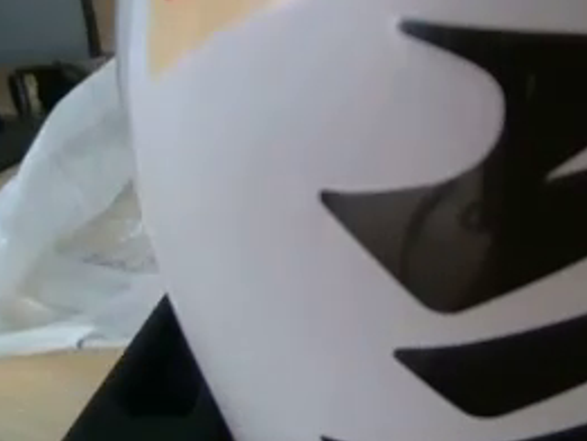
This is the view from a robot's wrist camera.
Please estimate how far the spot at pixel (41, 183) lies from the spot at pixel (376, 95). Answer in inches. -> distance from the spot at pixel (41, 183) to the spot at pixel (376, 95) is roughly 22.3 in
How far back from the lens is the spot at pixel (41, 183)? Answer in inches. -> The spot at pixel (41, 183) lies at roughly 23.0 in from the camera.
What's the camera depth reading for the spot at pixel (428, 433)? Answer in inches. -> The range from the camera to the spot at pixel (428, 433) is 2.5 in.
Nearer to camera: the spot at pixel (381, 406), or the spot at pixel (102, 32)? -> When the spot at pixel (381, 406) and the spot at pixel (102, 32) are compared by distance to the camera, the closer is the spot at pixel (381, 406).
Which one is farther, camera-wise: the spot at pixel (376, 95) or the spot at pixel (194, 304)? -> Seen from the camera, of the spot at pixel (376, 95) and the spot at pixel (194, 304) the further one is the spot at pixel (194, 304).
